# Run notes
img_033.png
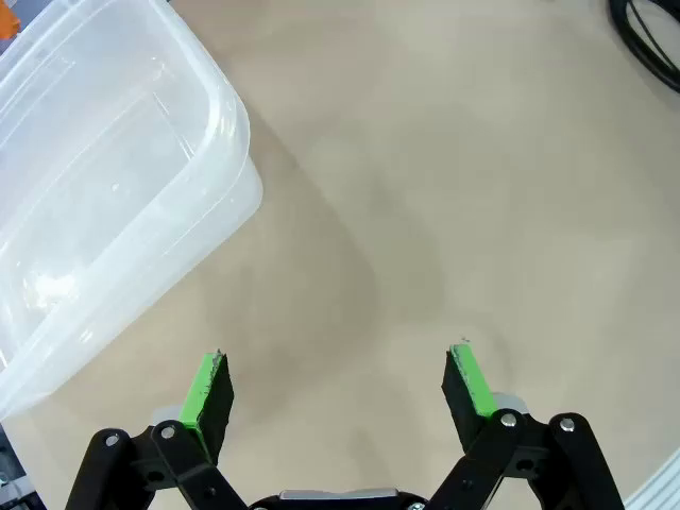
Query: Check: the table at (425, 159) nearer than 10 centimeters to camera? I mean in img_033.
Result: no
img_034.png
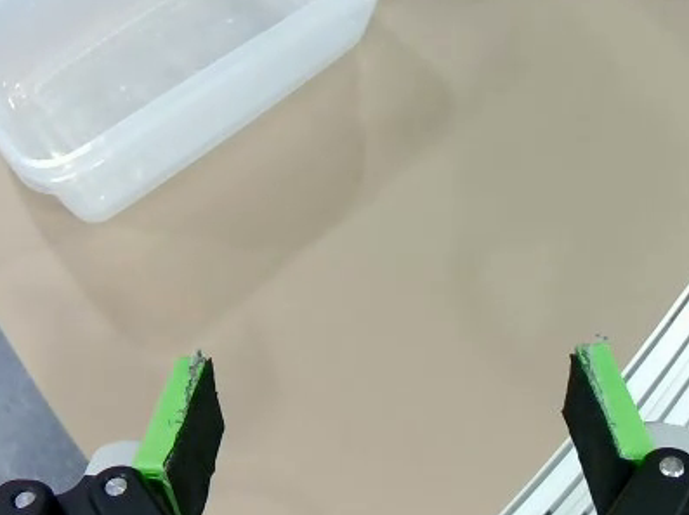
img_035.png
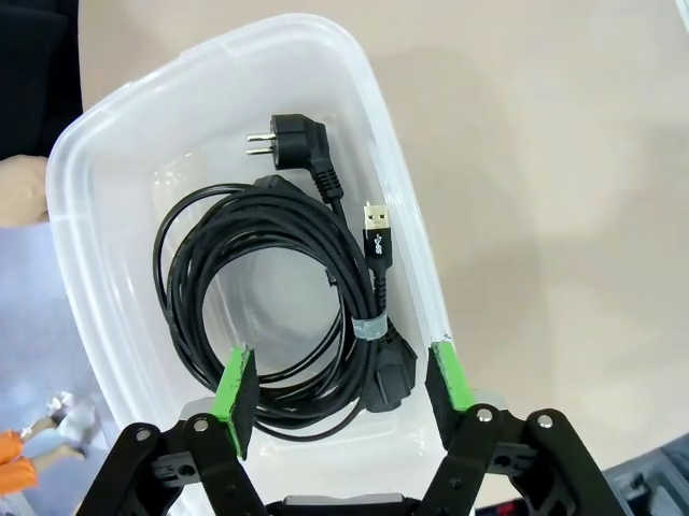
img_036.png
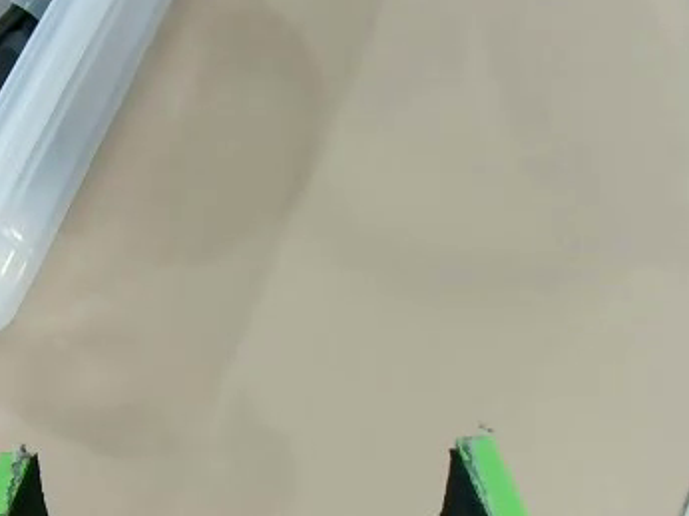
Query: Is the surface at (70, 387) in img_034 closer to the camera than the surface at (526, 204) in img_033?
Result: no
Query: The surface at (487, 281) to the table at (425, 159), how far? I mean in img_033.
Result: approximately 8.9 centimeters
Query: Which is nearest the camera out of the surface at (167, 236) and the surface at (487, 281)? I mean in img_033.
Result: the surface at (167, 236)
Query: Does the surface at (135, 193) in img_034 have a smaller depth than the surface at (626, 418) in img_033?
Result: no
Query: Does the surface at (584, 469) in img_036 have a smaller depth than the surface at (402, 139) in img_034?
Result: yes
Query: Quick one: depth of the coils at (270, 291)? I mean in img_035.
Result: approximately 29.8 centimeters
